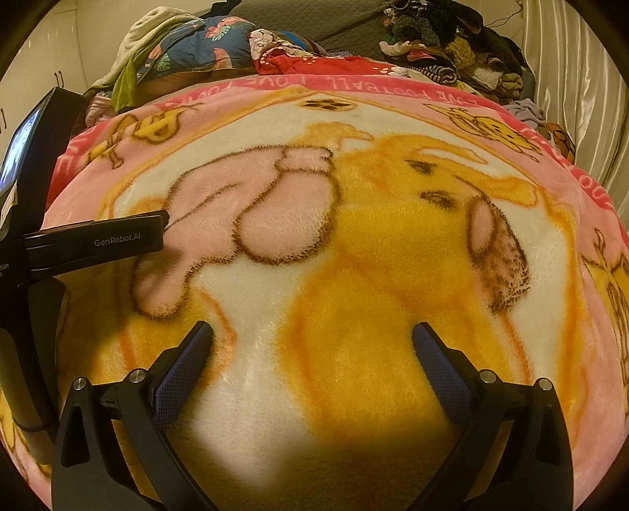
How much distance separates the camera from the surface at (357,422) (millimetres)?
approximately 69mm
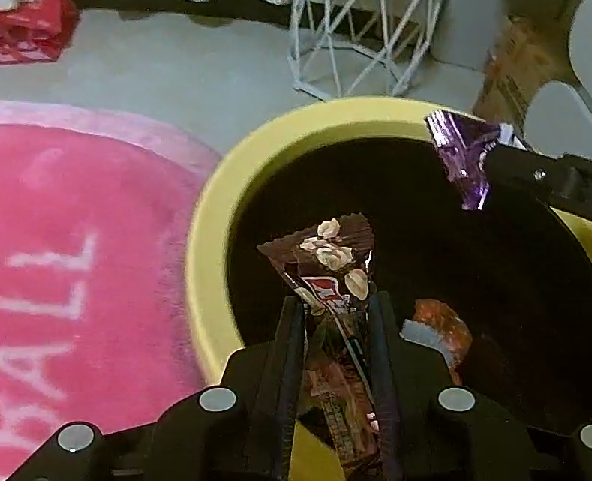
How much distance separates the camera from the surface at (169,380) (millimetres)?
approximately 199mm
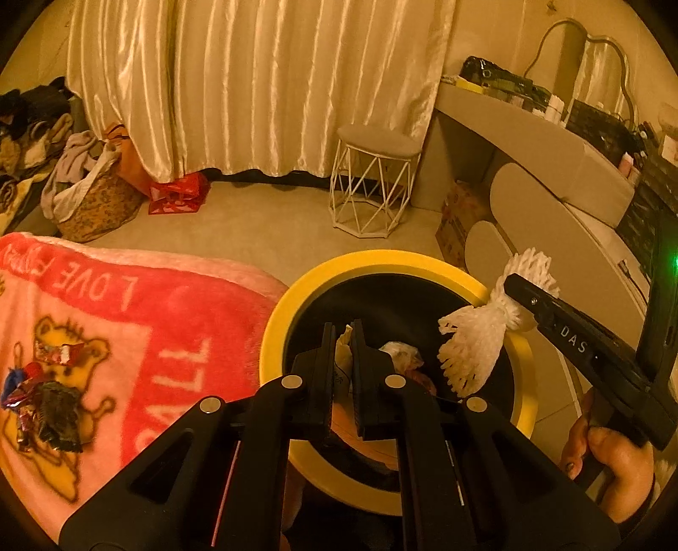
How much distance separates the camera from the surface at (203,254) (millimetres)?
approximately 985mm
